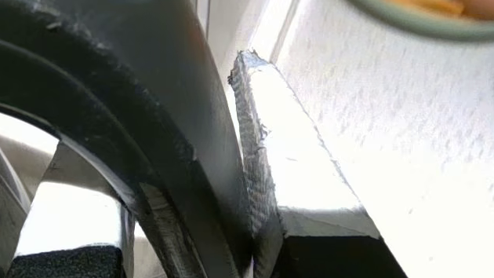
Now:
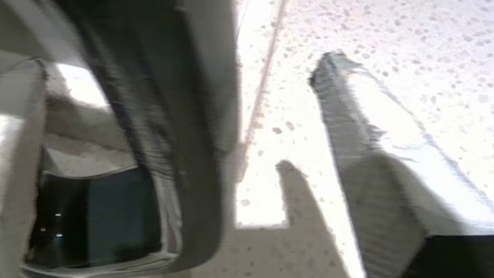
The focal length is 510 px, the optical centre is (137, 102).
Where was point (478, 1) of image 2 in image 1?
[407, 118]
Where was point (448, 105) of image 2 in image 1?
[374, 198]
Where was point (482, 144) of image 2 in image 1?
[396, 232]
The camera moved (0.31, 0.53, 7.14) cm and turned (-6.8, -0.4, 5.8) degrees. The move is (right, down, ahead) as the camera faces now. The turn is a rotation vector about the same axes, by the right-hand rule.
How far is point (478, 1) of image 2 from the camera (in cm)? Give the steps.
Same point in image 1: (407, 118)
Lens distortion: small
Without the rotation = (407, 118) rotated by (6.8, 0.4, -5.8) degrees = (411, 29)
Shift in x = 411 - 478 = -67 px
Pixels from centre = 411 - 137 = 274 px
Depth = (focal length · move right - pixels from centre · move ahead) / shift = (510 · 0.31 - 274 · 7.14) / (-67) = (158.1 - 1956.36) / (-67) = -1798.26 / (-67) = 26.8 cm
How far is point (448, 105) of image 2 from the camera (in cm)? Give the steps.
Same point in image 1: (374, 198)
Lens distortion: small
Without the rotation = (374, 198) rotated by (6.8, 0.4, -5.8) degrees = (381, 112)
Shift in x = 381 - 448 = -67 px
Pixels from centre = 381 - 137 = 244 px
Depth = (focal length · move right - pixels from centre · move ahead) / shift = (510 · 0.31 - 244 · 7.14) / (-67) = (158.1 - 1742.16) / (-67) = -1584.06 / (-67) = 23.6 cm
